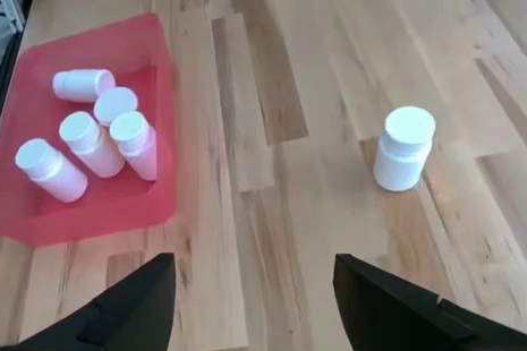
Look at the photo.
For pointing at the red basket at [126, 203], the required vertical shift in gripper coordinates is down.
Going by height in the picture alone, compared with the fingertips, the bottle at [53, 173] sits higher.
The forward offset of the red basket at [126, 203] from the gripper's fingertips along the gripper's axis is 7.7 inches.
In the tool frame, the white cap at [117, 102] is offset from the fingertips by 4.7 inches to the left, 0.8 inches up and 11.2 inches forward.
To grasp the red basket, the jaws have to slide left.
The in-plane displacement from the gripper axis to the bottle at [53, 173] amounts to 7.0 inches to the left and 1.7 inches down.
